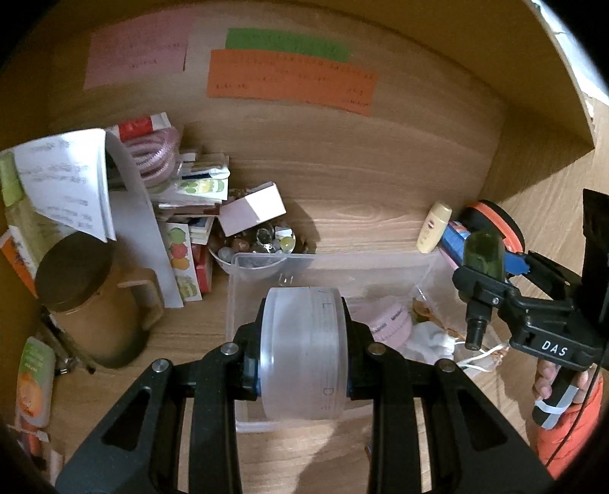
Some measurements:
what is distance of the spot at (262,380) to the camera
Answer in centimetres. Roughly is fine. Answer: 7 cm.
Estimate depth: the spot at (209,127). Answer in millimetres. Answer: 236 mm.
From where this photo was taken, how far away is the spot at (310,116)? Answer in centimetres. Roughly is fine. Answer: 26 cm.
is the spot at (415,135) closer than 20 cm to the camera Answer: No.
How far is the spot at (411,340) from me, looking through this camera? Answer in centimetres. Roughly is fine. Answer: 18 cm.
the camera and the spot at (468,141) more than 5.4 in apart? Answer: Yes.
